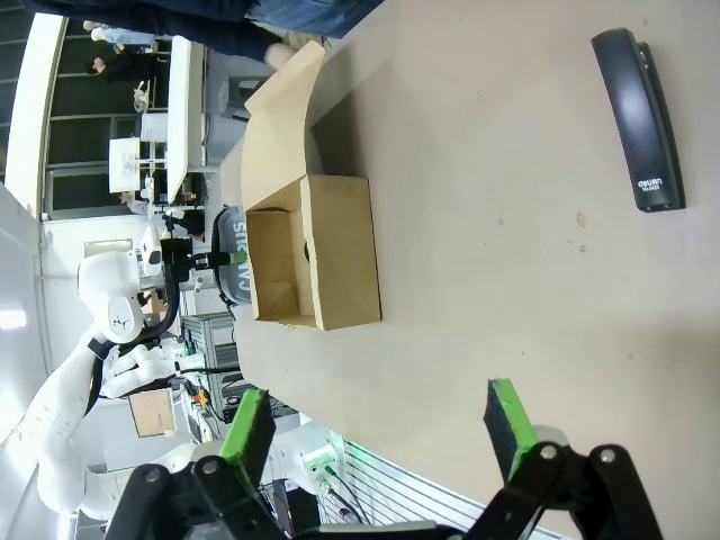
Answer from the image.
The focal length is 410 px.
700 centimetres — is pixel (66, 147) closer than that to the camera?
Yep.
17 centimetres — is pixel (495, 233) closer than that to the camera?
Nope.
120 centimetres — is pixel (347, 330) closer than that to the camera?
Yep.
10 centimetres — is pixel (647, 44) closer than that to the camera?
Nope.
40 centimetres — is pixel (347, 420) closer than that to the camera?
Nope.
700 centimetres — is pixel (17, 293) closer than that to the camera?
Yep.
